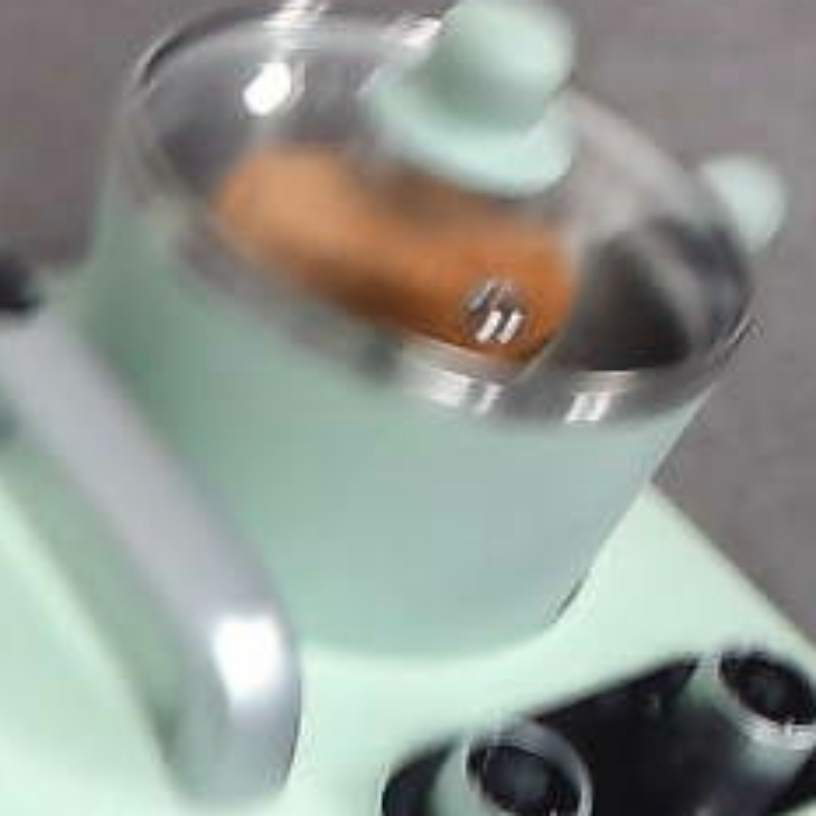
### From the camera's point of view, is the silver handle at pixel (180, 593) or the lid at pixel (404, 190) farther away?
the lid

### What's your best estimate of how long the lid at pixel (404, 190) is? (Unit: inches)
6.1 inches

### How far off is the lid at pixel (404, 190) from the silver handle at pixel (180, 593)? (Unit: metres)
0.132 metres

